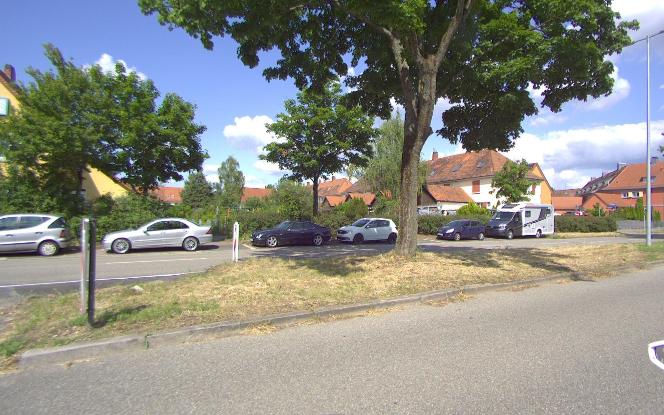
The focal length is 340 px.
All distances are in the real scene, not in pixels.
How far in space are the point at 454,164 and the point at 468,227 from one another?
82.9 feet

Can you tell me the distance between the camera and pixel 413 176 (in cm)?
904

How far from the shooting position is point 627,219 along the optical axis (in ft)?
162

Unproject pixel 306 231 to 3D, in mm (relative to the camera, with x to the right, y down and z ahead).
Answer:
(-1558, 1127, 18661)

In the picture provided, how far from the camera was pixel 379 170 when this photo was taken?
127 feet

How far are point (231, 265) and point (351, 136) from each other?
59.6ft

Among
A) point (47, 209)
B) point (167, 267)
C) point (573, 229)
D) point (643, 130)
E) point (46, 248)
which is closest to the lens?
point (167, 267)

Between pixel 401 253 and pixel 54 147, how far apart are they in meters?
14.6

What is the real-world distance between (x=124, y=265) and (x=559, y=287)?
34.6 feet

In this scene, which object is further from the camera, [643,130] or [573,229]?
[573,229]

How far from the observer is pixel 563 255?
1062 centimetres

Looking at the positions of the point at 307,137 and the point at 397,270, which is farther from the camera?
the point at 307,137

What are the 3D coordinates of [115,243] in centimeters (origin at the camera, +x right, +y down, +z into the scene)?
(-914, 133, 1421)

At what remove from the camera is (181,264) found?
9.49m

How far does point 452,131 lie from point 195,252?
35.5 ft

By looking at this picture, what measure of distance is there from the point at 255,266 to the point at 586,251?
11.4 m

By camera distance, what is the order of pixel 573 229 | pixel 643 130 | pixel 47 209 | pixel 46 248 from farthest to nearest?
pixel 573 229, pixel 643 130, pixel 47 209, pixel 46 248

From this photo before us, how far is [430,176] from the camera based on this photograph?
165ft

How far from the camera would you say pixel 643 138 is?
16847 mm

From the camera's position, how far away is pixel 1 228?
12587 mm

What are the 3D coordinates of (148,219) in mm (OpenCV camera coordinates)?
(-8210, 392, 15033)

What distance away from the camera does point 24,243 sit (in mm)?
12927

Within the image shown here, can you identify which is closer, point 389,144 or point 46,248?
point 46,248
